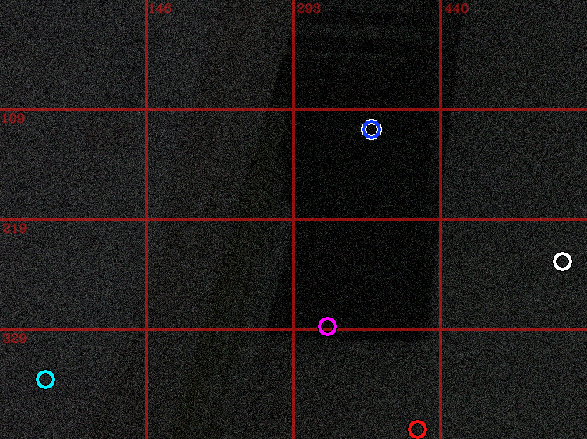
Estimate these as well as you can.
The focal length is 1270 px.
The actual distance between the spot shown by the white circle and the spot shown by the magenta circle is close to 84 mm.
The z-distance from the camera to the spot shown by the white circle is 405 mm.
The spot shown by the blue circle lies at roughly 334 mm from the camera.
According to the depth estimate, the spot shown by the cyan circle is 172 mm from the camera.
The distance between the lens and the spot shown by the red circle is 347 mm.
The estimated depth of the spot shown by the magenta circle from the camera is 377 mm.
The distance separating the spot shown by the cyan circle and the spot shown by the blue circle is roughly 176 mm.
